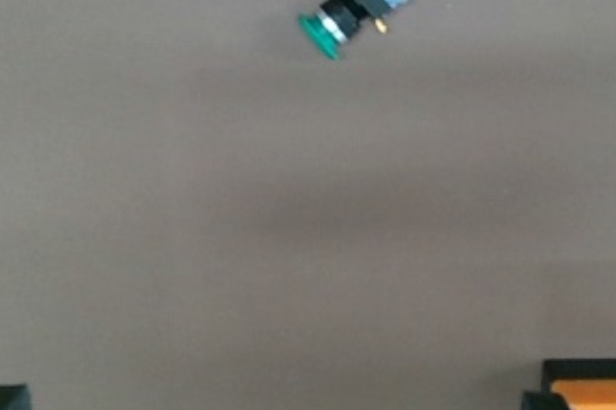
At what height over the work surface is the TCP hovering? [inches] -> 16.2 inches
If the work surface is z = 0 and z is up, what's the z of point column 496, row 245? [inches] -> 0.0 inches
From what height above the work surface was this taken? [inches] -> 22.1 inches
